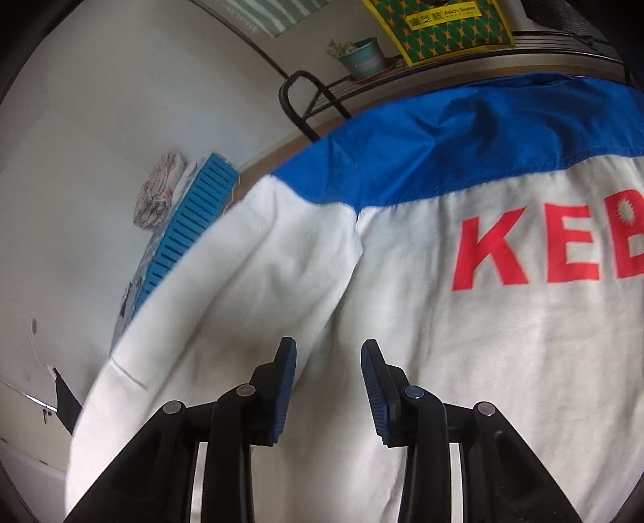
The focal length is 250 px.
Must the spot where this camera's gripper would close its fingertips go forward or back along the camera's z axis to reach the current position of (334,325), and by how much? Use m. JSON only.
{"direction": "forward", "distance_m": 0.043}

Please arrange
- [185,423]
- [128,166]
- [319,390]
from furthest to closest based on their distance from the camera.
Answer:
1. [128,166]
2. [319,390]
3. [185,423]

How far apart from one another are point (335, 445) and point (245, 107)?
156.8cm

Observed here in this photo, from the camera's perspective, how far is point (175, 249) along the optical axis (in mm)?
1373

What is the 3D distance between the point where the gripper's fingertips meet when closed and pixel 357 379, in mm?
33

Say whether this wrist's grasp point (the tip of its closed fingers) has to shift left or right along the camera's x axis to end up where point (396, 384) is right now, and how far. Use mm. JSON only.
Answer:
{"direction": "right", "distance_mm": 25}

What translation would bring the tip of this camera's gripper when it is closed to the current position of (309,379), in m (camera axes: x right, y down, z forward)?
(-0.010, 0.033, 0.037)

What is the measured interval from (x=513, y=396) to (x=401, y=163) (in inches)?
7.86

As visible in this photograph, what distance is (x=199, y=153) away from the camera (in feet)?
5.128

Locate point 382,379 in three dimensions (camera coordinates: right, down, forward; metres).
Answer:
(0.021, 0.036, 0.083)

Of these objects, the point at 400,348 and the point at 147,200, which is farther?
the point at 147,200

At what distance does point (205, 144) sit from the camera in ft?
4.830

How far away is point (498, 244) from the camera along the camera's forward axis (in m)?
0.122

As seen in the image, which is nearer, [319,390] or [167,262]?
[319,390]

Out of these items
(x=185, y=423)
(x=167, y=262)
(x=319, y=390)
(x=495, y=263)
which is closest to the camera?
(x=185, y=423)

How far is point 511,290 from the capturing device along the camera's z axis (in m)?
0.108

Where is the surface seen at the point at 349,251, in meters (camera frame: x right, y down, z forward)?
(0.020, -0.022, 0.188)

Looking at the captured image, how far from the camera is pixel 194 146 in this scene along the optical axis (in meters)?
1.494

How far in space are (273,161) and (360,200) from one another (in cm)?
142.3

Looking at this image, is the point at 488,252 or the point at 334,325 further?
the point at 334,325

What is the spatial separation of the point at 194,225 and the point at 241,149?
2.010ft

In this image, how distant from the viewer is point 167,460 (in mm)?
43

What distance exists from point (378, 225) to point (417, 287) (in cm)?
6.8

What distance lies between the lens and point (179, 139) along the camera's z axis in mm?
1431

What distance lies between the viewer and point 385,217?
19.1 centimetres

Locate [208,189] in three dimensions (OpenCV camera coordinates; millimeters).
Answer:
(-802, -642, 1544)

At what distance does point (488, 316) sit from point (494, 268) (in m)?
0.029
